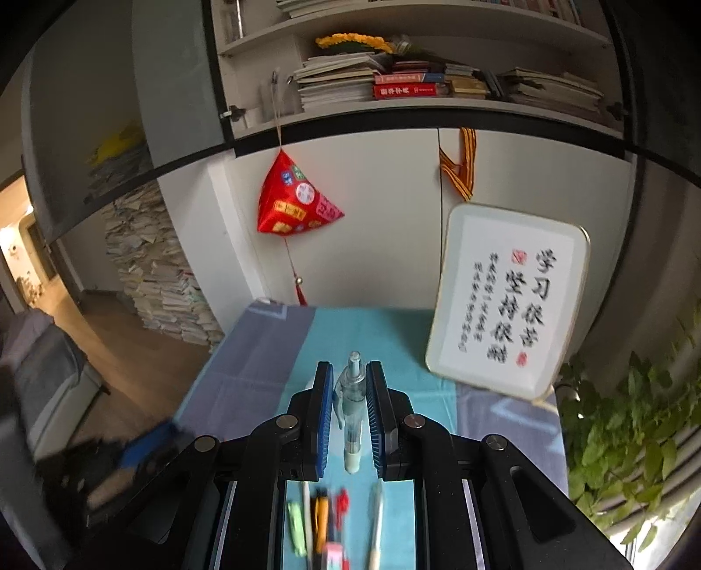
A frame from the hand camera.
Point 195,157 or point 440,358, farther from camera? Point 195,157 is farther.
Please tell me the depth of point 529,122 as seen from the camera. 38.4cm, roughly.
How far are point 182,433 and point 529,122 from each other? I'd say 72.6cm.
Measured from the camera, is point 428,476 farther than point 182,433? no
